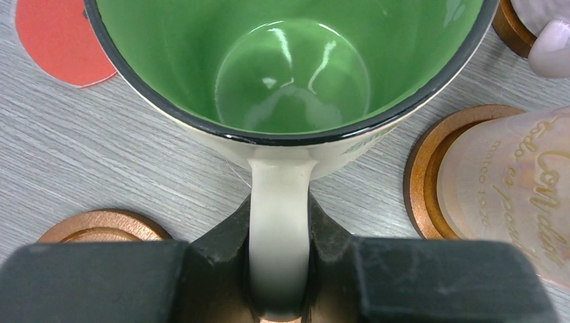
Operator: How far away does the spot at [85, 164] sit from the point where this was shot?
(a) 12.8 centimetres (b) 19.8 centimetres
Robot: (b)
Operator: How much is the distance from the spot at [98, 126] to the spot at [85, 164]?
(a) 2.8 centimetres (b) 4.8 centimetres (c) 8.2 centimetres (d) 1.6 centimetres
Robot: (a)
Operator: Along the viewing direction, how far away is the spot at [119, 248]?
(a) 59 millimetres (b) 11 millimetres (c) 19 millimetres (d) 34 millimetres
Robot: (d)
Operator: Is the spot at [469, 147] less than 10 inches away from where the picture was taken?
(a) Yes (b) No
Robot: (a)
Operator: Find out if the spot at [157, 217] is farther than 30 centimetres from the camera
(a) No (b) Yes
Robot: (a)
